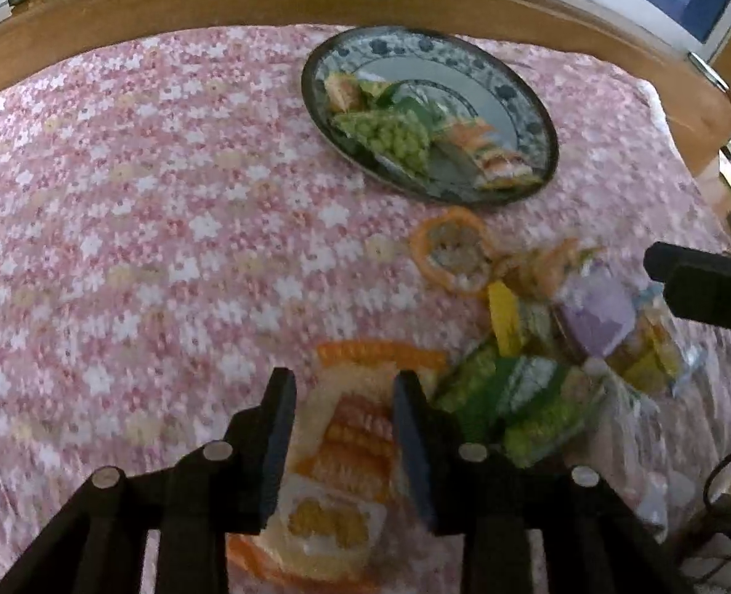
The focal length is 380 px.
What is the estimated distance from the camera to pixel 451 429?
90 millimetres

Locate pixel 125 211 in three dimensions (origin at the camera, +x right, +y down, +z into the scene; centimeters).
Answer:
(-12.4, -4.4, 16.4)

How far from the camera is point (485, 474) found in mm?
72

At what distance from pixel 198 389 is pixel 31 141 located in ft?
0.725

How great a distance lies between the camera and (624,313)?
7.15 inches

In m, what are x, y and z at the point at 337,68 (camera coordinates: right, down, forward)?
(-0.017, -0.159, 0.228)

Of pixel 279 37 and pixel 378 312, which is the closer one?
pixel 378 312

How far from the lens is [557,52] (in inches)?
11.16

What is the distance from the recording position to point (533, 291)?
16.1 centimetres

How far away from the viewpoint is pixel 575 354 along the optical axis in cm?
17.3

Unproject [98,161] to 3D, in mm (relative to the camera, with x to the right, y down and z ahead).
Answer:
(-157, -79, 173)

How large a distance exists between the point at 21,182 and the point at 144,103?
0.100 meters

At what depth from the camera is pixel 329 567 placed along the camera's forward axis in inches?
3.92

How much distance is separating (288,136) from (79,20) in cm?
20.0

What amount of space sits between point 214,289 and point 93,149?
13.3 cm

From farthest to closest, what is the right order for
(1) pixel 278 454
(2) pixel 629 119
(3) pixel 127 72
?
(2) pixel 629 119, (3) pixel 127 72, (1) pixel 278 454

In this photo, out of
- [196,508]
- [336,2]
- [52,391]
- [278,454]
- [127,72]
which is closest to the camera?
[196,508]

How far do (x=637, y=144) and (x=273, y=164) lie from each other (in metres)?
0.356

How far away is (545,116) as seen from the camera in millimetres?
239

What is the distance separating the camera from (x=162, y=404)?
0.132 meters

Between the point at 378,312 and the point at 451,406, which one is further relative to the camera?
the point at 378,312

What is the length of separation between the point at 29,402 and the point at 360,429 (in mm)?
149

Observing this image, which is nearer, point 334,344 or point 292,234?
point 334,344
